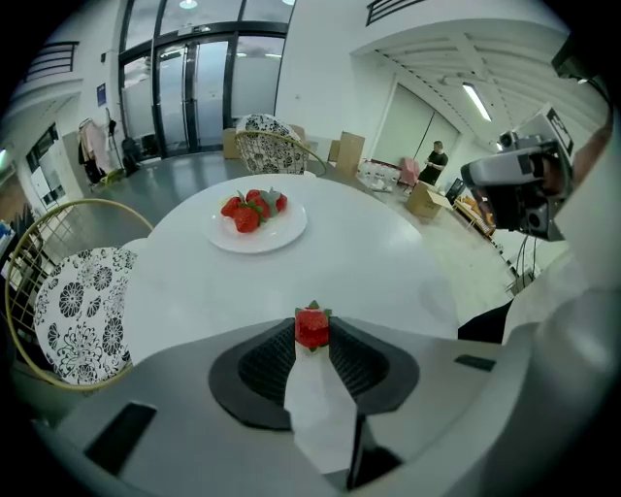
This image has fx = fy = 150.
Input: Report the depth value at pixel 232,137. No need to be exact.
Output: ~1.81 m
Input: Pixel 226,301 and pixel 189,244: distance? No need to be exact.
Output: ~0.13 m
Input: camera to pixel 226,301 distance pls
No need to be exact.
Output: ~0.16 m
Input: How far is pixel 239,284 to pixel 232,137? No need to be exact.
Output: ~2.72 m
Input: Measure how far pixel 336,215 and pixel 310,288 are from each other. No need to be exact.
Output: ~0.16 m
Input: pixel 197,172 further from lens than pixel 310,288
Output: yes
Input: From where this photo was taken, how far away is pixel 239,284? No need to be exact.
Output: ~0.18 m
